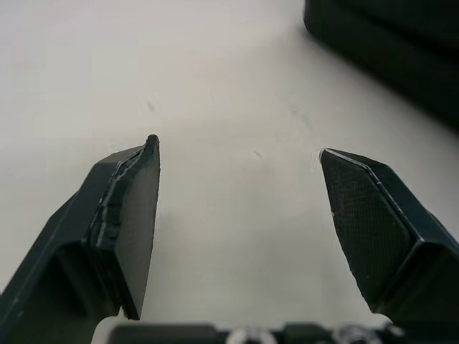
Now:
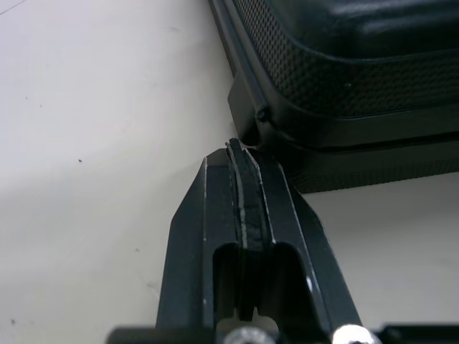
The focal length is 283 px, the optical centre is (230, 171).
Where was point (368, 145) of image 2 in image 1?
out of view
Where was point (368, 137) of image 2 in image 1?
out of view
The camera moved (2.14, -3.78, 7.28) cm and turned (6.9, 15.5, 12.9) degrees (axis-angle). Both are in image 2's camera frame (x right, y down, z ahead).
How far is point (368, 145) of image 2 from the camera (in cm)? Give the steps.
In image 1: out of view, so can't triangulate
Depth ≈ 7.6 cm
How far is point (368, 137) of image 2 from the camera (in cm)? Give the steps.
In image 1: out of view, so can't triangulate
Depth ≈ 7.1 cm
